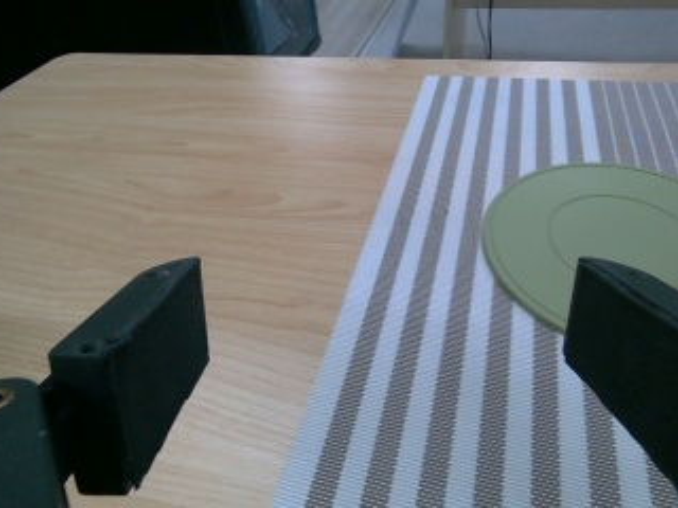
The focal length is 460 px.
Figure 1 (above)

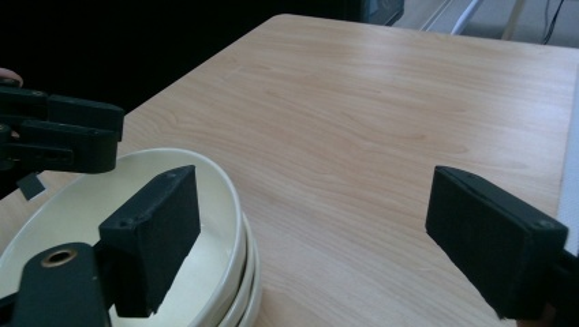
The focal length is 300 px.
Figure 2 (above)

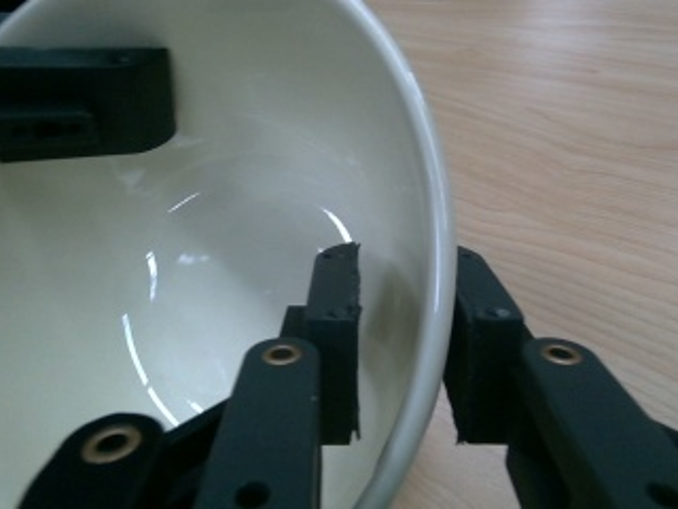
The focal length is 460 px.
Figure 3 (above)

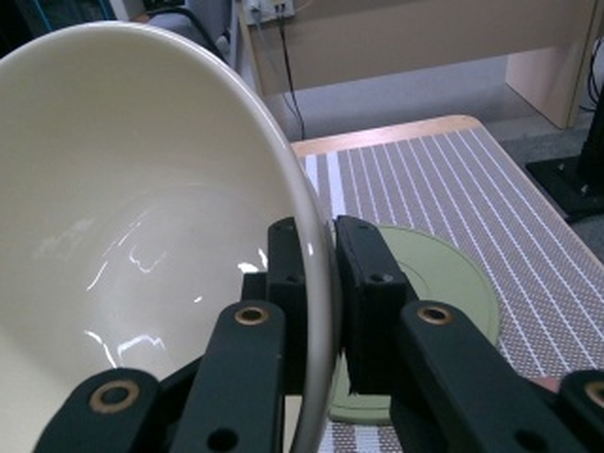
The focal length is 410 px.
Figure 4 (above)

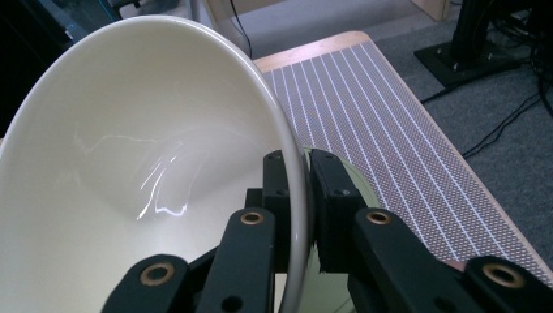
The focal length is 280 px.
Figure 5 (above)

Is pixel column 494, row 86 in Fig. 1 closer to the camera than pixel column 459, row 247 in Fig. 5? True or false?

false

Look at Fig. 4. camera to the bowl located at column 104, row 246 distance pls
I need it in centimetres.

17.6

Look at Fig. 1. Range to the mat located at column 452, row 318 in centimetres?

25.3

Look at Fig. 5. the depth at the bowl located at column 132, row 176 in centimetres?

17.9

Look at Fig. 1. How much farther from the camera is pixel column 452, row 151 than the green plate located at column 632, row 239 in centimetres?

9.1

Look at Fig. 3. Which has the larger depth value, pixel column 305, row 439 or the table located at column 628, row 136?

table located at column 628, row 136

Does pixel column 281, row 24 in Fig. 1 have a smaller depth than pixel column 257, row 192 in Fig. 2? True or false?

false

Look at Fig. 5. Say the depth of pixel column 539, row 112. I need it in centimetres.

101.3

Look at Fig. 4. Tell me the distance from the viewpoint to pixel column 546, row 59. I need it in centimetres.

173.2

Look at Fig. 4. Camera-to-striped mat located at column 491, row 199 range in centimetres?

33.9

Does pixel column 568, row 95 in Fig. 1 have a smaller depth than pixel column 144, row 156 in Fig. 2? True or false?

false

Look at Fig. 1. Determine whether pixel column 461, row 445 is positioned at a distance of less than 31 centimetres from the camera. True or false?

true

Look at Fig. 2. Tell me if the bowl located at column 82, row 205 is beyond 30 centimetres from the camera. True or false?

false

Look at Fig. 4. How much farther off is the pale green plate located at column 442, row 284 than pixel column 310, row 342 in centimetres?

19.6

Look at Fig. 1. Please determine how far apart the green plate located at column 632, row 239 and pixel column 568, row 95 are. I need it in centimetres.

18.7

